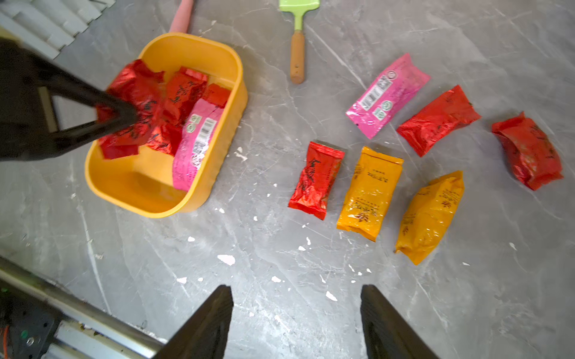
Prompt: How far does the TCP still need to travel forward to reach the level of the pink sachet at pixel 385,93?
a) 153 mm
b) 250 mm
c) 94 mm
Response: b

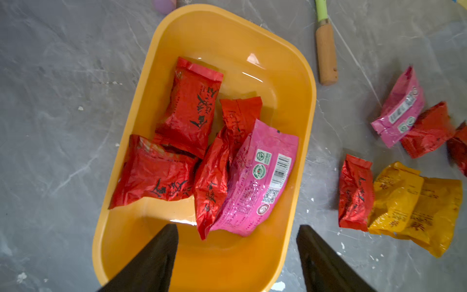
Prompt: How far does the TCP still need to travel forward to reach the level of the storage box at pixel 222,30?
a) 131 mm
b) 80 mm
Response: a

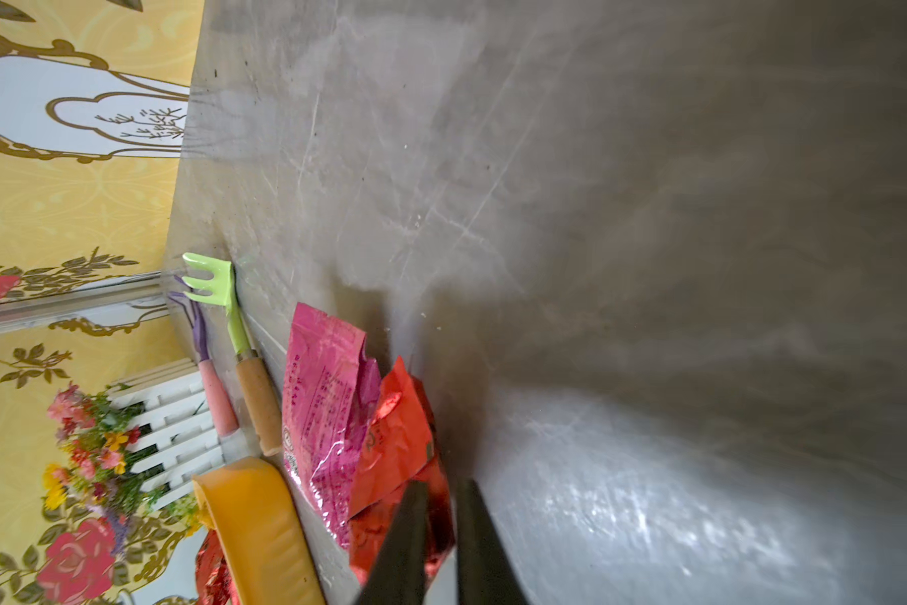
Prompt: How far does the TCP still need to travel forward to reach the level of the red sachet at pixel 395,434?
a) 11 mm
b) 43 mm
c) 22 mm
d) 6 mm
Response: c

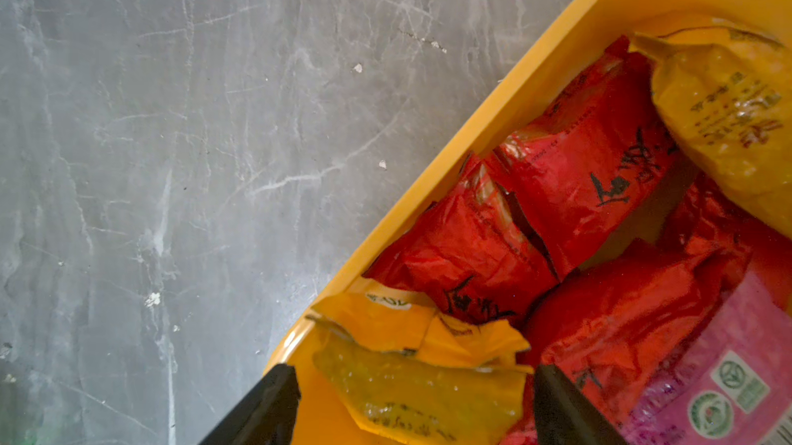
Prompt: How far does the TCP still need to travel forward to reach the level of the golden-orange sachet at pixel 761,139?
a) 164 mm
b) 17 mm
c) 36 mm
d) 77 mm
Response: c

